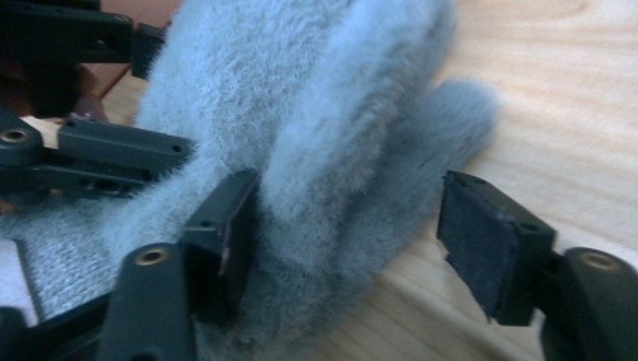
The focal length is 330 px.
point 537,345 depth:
8.4cm.
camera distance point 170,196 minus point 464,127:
-2.0cm.
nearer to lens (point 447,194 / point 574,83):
Point 447,194.
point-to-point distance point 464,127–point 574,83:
5.6cm.
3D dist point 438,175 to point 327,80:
4.4cm.
